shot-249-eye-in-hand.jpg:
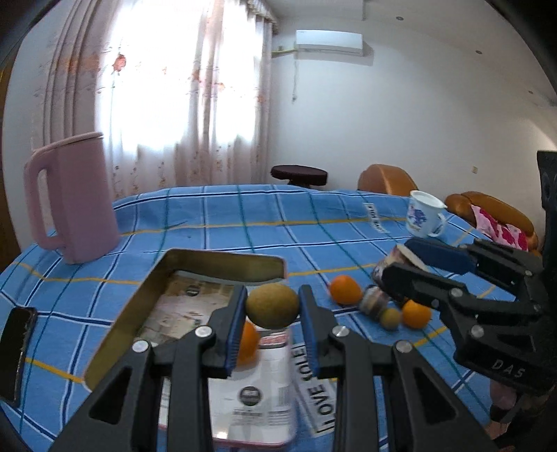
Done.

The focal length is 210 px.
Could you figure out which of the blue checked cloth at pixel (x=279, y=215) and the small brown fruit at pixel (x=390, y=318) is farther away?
The blue checked cloth
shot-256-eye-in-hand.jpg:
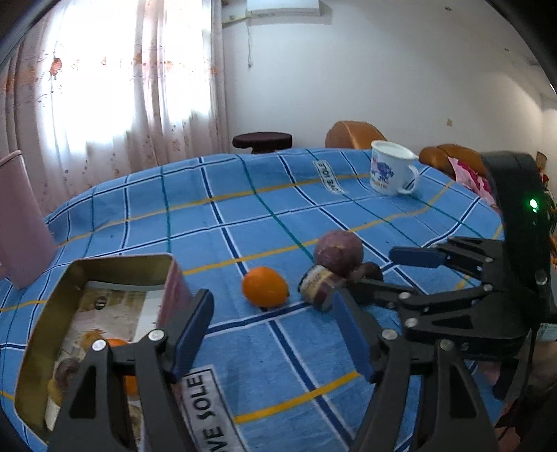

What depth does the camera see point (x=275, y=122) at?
221 cm
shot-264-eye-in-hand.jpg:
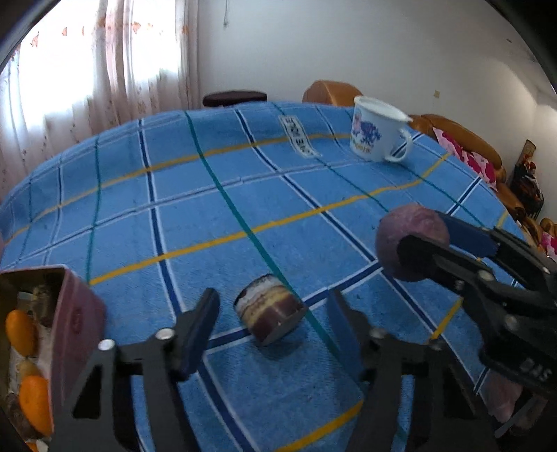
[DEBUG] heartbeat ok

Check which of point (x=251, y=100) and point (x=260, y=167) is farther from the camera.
Point (x=251, y=100)
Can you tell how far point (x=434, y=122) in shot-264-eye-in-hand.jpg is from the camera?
165 cm
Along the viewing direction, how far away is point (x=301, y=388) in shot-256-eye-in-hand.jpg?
12 cm
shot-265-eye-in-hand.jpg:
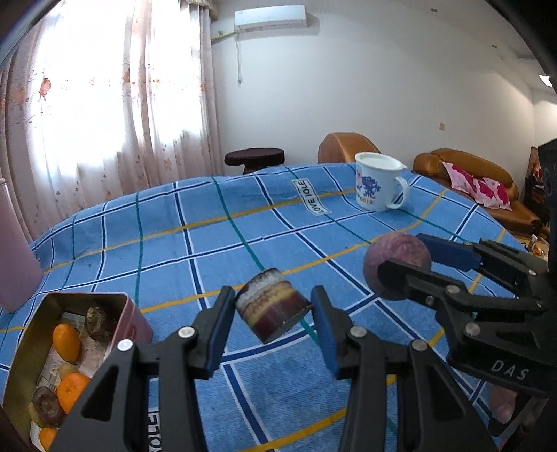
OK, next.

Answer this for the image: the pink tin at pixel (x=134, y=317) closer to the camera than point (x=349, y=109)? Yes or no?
Yes
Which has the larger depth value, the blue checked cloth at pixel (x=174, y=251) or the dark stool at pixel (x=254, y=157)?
The dark stool
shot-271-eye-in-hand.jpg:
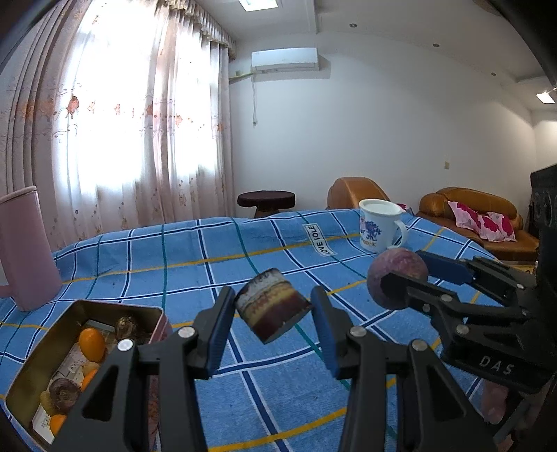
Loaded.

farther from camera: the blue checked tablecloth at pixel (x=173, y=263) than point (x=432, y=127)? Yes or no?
No
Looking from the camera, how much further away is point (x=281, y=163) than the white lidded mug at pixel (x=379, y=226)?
205 cm
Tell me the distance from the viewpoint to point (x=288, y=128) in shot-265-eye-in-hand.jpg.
220 cm
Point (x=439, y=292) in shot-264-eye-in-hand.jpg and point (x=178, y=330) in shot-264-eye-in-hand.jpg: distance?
20 cm
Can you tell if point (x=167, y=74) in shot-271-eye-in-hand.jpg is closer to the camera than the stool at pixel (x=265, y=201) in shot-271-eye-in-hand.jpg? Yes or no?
Yes
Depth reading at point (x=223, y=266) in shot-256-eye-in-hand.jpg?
23 cm
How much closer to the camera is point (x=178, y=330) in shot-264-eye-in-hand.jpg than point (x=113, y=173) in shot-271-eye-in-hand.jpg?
87 cm
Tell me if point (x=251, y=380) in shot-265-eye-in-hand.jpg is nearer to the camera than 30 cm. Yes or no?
Yes
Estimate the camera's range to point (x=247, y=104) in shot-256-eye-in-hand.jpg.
211 cm
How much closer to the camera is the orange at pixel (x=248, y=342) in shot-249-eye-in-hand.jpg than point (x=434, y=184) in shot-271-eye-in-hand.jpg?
196 cm
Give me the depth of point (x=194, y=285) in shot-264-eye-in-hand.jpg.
14 cm
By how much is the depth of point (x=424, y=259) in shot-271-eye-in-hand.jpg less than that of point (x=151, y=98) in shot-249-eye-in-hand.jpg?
70 cm
